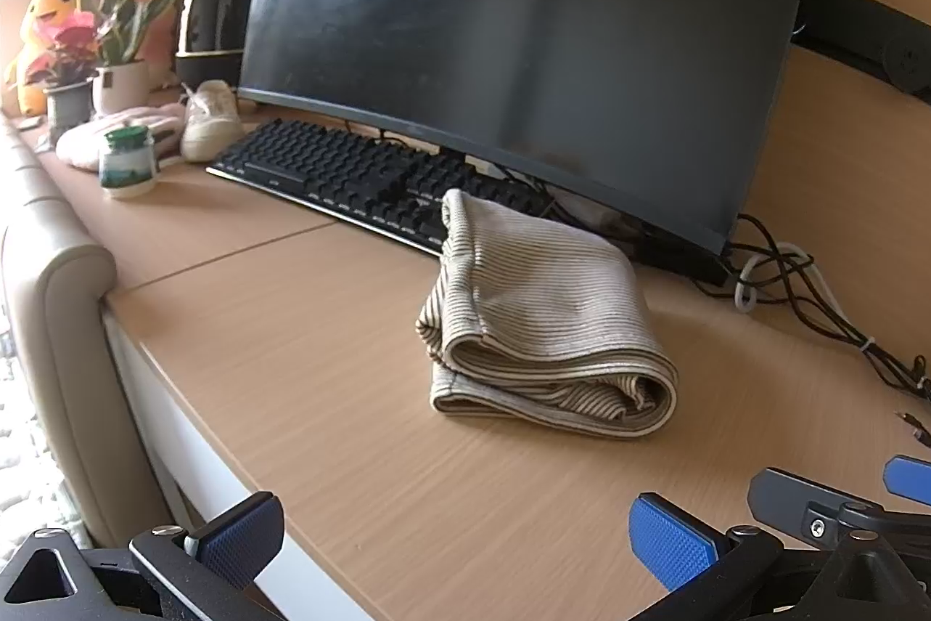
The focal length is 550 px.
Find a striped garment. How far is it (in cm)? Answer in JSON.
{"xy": [535, 320], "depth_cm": 34.2}
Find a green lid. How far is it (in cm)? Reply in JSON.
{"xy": [132, 136], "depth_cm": 55.3}
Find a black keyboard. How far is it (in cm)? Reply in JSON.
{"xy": [386, 186], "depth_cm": 54.7}
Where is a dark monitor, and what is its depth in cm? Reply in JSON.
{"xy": [596, 41], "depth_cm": 39.8}
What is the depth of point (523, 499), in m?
0.291
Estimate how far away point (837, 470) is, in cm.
33.3
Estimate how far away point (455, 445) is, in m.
0.318
